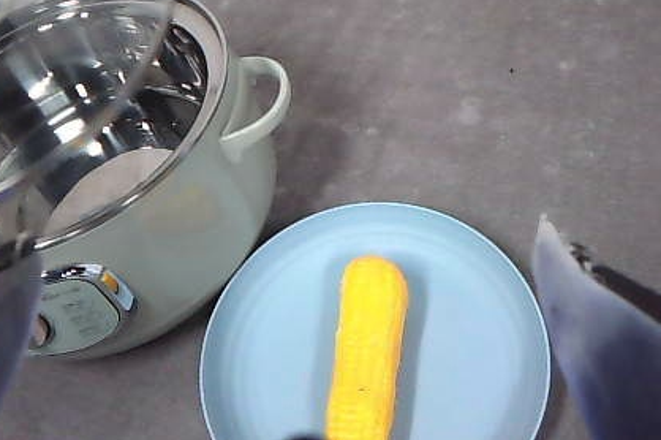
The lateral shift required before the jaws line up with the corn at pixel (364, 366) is 0.039 m to the right.
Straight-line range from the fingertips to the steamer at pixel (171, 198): 0.273 m.
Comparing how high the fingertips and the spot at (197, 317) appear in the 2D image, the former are higher.
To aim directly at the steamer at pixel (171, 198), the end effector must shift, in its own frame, down.
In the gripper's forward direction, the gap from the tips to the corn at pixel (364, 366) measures 0.196 m.
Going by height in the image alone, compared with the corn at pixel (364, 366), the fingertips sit higher.
